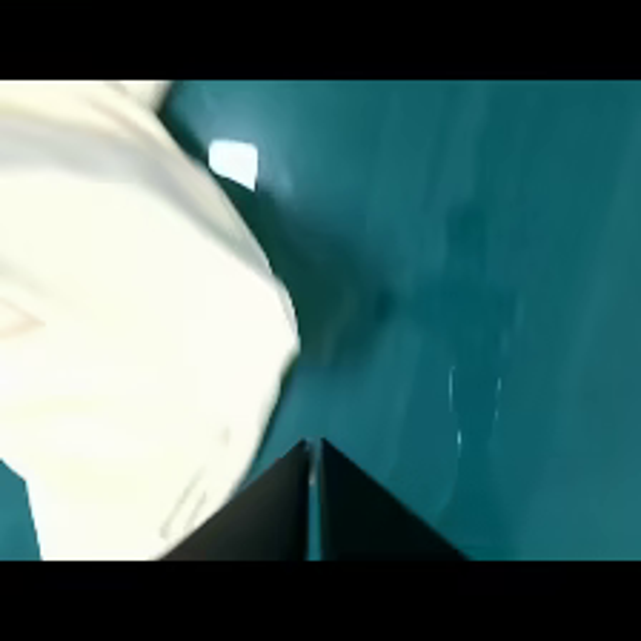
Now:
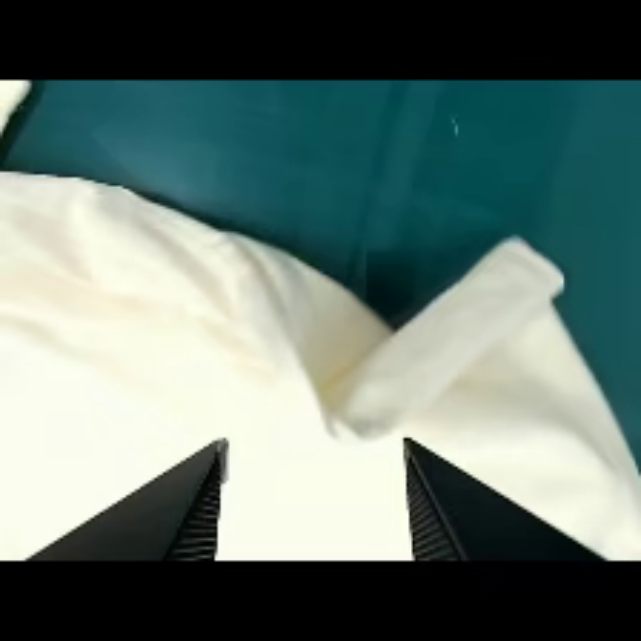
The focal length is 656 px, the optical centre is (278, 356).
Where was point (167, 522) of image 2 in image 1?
on the gripper
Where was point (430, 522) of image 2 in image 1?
on the gripper
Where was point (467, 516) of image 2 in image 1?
on the gripper
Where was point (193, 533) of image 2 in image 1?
on the gripper
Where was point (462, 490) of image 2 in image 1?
on the gripper
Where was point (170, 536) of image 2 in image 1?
on the gripper
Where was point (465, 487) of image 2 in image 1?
on the gripper
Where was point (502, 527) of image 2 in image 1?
on the gripper
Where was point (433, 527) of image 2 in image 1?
on the gripper
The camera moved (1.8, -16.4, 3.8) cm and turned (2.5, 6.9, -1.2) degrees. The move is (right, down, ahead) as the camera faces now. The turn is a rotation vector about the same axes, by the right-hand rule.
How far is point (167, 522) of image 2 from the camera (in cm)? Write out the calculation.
Match in image 1: it moves with the camera, so can't triangulate
Depth ≈ 12.5 cm
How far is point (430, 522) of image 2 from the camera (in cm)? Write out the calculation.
Match in image 1: it moves with the camera, so can't triangulate
Depth ≈ 14.2 cm
